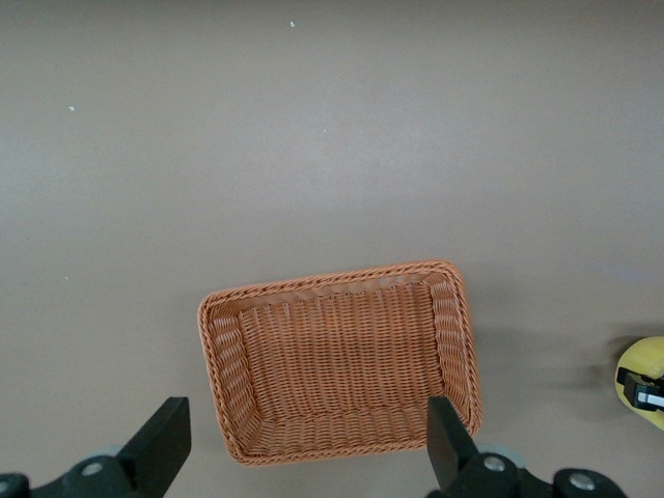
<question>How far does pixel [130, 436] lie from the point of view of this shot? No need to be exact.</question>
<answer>About 61 centimetres.</answer>
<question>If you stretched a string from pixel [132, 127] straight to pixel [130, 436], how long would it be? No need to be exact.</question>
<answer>About 46 centimetres.</answer>
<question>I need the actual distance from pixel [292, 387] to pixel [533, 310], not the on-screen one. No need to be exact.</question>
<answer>About 36 centimetres.</answer>
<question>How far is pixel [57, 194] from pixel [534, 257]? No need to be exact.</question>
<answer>About 68 centimetres.</answer>
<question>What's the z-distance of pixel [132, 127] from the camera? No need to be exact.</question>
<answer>About 56 centimetres.</answer>
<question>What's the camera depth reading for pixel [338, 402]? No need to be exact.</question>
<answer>About 58 centimetres.</answer>
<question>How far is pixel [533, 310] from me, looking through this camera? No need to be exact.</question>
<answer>About 55 centimetres.</answer>
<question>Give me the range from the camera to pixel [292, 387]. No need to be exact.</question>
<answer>About 58 centimetres.</answer>
